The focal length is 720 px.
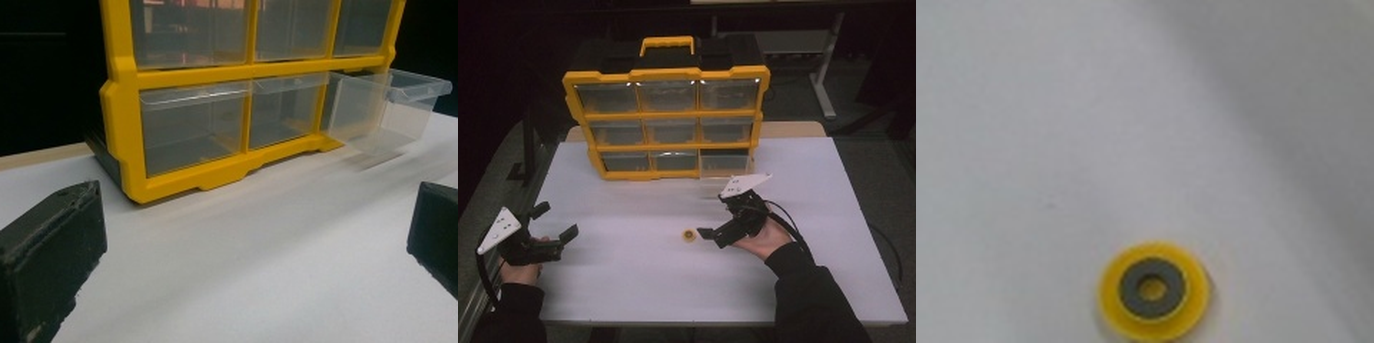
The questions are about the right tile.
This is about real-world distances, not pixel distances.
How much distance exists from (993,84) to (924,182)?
4.4 centimetres

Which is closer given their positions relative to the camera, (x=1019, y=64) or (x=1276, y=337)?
(x=1276, y=337)

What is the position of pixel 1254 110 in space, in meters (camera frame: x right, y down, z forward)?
(0.036, -0.020, 0.234)

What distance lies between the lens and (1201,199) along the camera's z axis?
0.215 meters

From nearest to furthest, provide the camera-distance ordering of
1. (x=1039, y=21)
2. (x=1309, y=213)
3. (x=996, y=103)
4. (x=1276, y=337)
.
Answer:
(x=1276, y=337), (x=1309, y=213), (x=996, y=103), (x=1039, y=21)

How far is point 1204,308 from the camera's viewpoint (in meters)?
0.195

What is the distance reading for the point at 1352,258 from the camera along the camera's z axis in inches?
7.88

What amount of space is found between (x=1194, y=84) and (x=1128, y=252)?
0.224ft

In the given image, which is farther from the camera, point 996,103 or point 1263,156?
point 996,103

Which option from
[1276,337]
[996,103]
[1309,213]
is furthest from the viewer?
[996,103]

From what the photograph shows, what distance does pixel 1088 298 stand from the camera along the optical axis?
0.199 meters

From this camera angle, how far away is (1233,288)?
198mm

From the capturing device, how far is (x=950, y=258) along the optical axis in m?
0.210

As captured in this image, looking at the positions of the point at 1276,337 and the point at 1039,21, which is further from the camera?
the point at 1039,21

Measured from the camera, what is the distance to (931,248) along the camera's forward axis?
0.212m

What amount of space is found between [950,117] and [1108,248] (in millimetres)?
76

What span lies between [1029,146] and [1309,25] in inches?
4.28

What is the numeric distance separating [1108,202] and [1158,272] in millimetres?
30

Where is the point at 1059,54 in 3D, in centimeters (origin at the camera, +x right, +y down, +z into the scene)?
(-3.0, -4.2, 25.5)

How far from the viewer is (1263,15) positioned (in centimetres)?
26.0

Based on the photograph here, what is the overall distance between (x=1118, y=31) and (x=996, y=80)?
0.047 metres

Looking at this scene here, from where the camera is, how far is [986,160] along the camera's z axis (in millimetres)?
230

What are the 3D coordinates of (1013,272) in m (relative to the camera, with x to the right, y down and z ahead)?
(-0.038, 0.029, 0.206)
